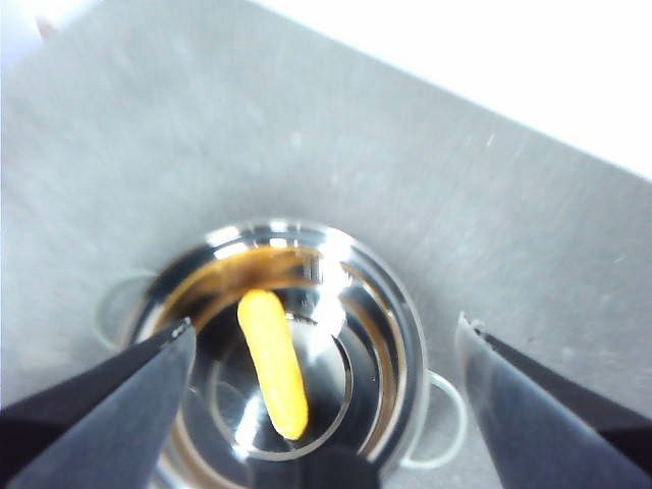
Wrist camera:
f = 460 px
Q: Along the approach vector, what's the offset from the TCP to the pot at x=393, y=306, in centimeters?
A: 23 cm
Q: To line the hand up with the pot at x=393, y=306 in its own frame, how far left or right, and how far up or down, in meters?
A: 0.05 m to the right, then 0.11 m down
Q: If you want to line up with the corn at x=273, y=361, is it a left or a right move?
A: Left
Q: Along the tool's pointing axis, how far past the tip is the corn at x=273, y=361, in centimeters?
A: 22 cm
